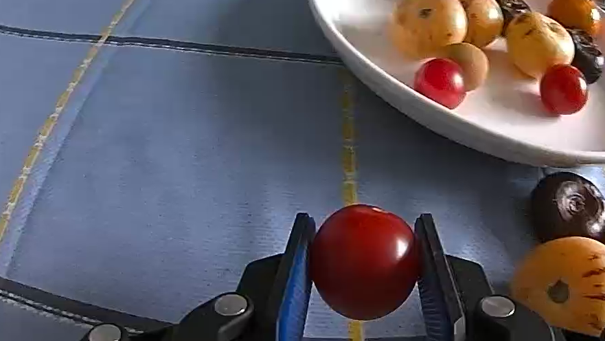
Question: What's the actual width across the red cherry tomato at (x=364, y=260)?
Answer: 30mm

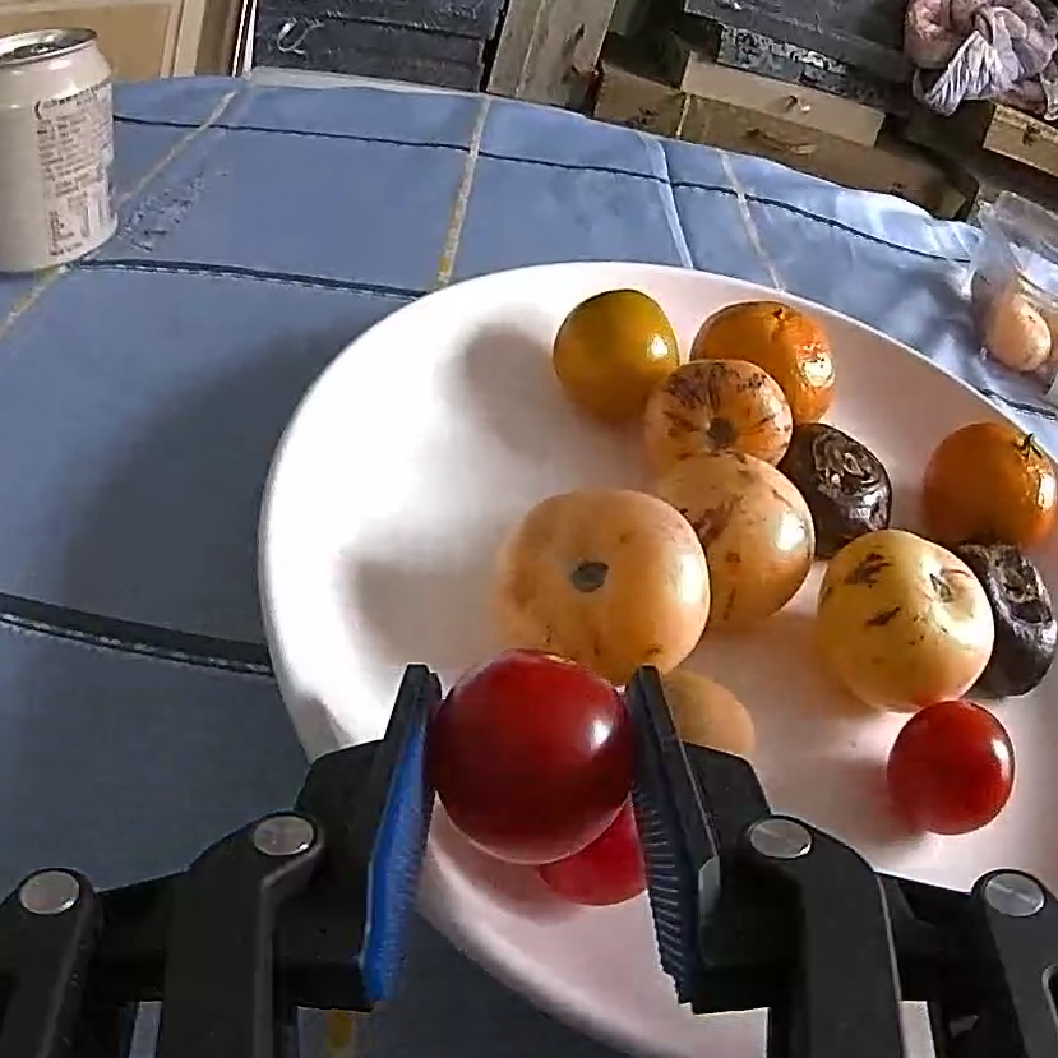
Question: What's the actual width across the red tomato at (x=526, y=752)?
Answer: 30mm

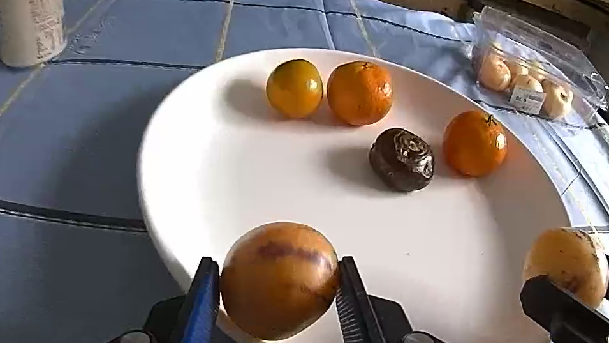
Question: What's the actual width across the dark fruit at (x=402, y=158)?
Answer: 42mm

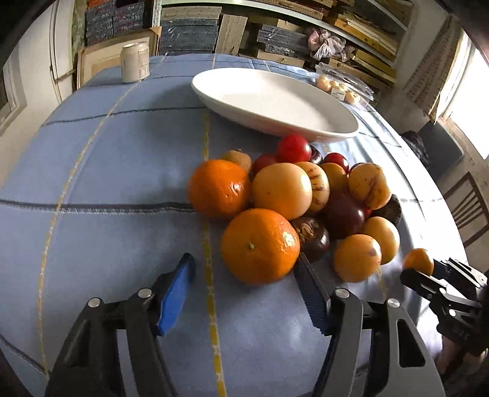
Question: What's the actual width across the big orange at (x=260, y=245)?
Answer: 44mm

